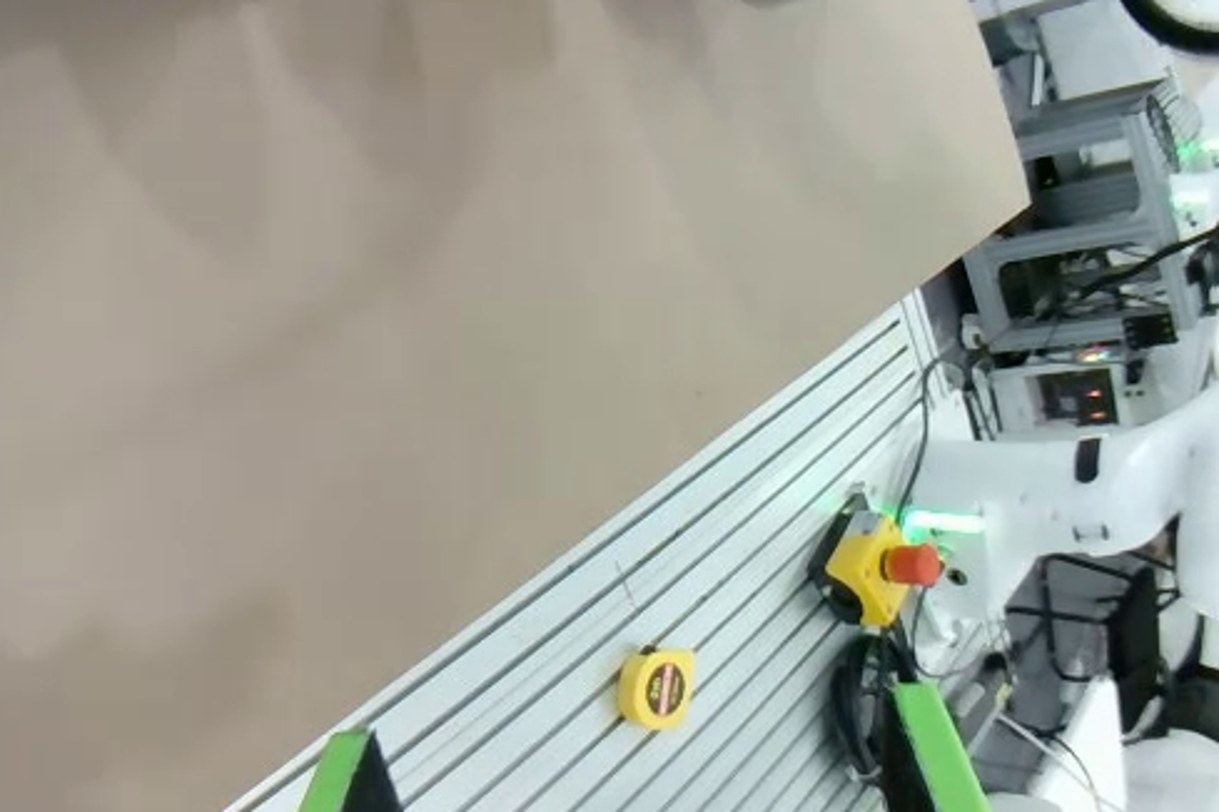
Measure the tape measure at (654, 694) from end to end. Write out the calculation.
Actual size ≈ 5.7 cm
Edge pixels: (652, 728), (658, 651)
Apparent size = √((658 - 652)² + (728 - 651)²) = 77 px
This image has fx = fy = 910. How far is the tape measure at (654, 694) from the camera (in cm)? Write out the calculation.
Distance = focal length × actual size / apparent size = 910 × 5.7 / 77 = 67.4 cm
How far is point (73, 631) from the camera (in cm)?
28.2
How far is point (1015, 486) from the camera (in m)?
0.821
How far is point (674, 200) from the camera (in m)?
0.502
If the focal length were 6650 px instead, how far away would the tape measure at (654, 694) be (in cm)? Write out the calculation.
Distance = focal length × actual size / apparent size = 6650 × 5.7 / 77 = 492.3 cm
